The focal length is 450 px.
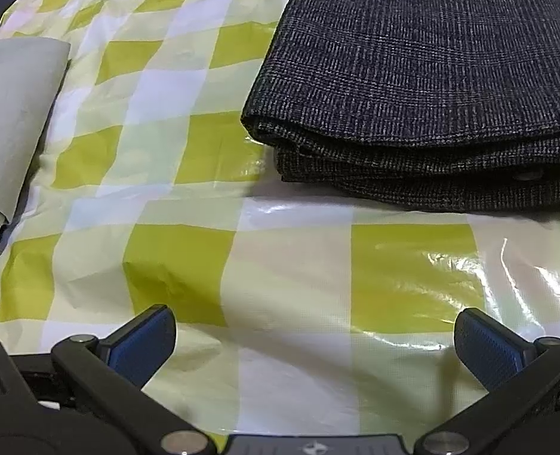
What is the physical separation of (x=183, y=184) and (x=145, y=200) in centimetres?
3.4

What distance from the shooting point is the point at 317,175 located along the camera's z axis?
0.233 metres

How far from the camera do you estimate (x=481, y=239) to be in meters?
0.185

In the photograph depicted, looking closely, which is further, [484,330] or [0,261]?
[0,261]

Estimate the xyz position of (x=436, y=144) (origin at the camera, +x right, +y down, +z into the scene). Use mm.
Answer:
(71, -38, 193)

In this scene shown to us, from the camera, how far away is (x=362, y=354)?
17.1cm

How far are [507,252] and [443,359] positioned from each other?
5.7 centimetres

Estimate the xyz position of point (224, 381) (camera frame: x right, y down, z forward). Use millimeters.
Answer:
(-27, 72, 200)

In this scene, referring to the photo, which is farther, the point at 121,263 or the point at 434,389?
the point at 121,263

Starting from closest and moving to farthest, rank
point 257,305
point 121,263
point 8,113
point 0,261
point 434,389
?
point 434,389
point 257,305
point 121,263
point 0,261
point 8,113

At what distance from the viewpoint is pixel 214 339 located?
0.204 m

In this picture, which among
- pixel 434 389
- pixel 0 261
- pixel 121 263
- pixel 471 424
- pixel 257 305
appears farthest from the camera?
pixel 0 261

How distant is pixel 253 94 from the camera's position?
0.216m

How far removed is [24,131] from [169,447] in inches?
13.13

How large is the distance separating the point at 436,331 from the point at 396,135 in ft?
0.302

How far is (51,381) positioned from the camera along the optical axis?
0.285 feet

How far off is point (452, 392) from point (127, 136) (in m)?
0.270

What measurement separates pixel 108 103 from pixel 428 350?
0.301 meters

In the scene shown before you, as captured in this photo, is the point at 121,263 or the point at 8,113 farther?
the point at 8,113

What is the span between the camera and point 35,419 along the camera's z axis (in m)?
0.060

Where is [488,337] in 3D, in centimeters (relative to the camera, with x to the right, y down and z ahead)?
(6.0, 3.3, 11.8)

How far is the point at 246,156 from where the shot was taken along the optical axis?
0.273m

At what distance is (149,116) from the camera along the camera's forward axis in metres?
0.315
